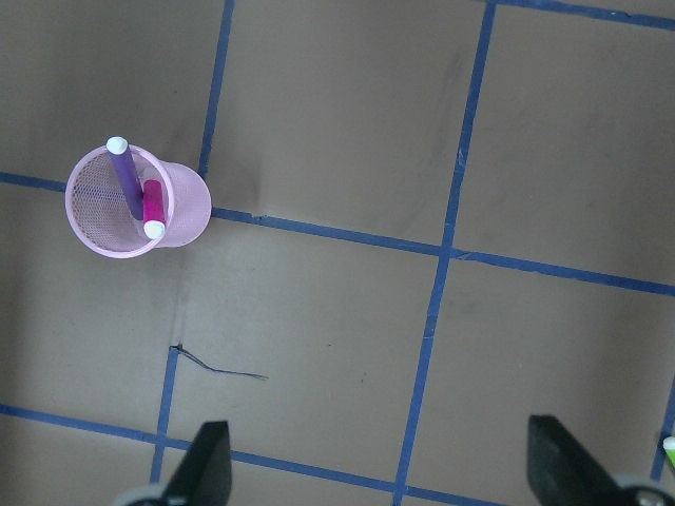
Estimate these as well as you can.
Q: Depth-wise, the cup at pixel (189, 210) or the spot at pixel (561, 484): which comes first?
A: The spot at pixel (561, 484).
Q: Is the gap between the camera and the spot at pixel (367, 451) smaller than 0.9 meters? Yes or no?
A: Yes.
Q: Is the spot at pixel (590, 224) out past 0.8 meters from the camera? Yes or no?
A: No.
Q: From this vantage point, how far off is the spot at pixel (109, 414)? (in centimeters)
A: 50.3 centimeters.
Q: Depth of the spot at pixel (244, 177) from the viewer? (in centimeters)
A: 47.8 centimeters.
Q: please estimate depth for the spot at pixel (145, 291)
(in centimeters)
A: 49.2 centimeters.
